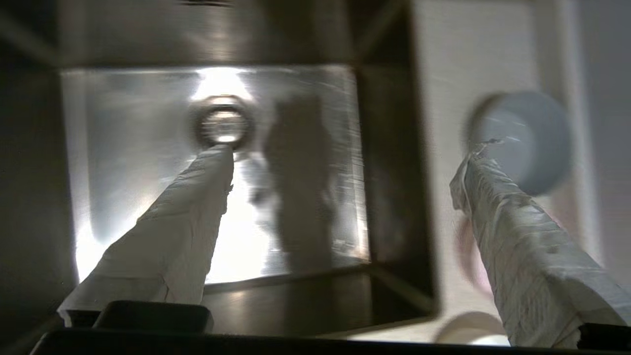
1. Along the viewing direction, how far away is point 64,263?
About 46.8 centimeters
